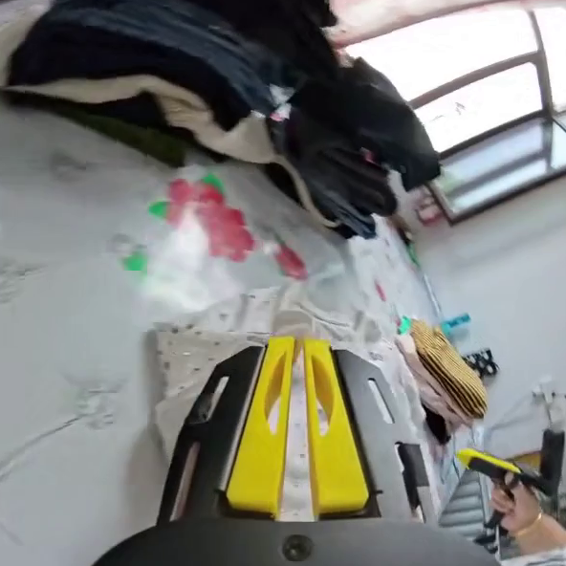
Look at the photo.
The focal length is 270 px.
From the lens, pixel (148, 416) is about 210 millimetres away.
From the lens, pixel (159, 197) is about 358 millimetres away.
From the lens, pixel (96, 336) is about 212 millimetres away.
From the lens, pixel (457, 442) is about 1058 millimetres away.
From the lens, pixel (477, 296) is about 2066 millimetres away.
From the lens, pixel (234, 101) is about 408 millimetres away.
